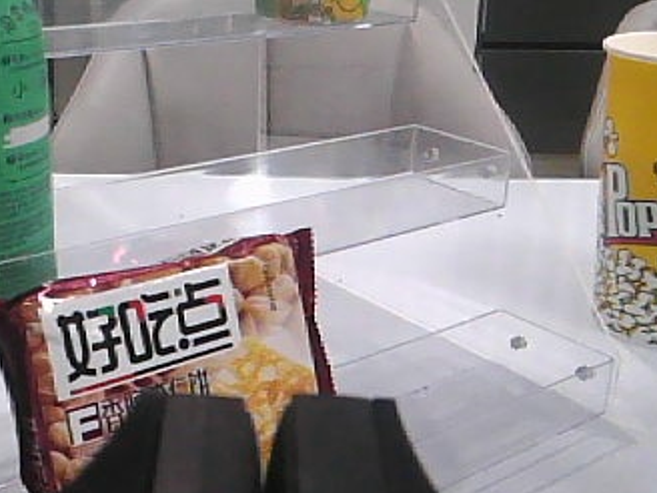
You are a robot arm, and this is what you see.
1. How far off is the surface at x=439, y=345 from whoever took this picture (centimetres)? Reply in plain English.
The surface at x=439, y=345 is at a depth of 61.0 cm.
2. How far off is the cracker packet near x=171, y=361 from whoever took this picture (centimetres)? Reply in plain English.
The cracker packet near x=171, y=361 is at a depth of 36.7 cm.
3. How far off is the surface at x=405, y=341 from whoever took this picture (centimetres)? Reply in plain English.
The surface at x=405, y=341 is at a depth of 61.4 cm.
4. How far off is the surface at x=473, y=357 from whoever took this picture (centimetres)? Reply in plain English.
The surface at x=473, y=357 is at a depth of 59.5 cm.
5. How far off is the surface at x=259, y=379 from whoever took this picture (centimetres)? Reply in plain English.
The surface at x=259, y=379 is at a depth of 39.4 cm.
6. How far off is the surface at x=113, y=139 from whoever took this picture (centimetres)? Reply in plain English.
The surface at x=113, y=139 is at a depth of 100.9 cm.
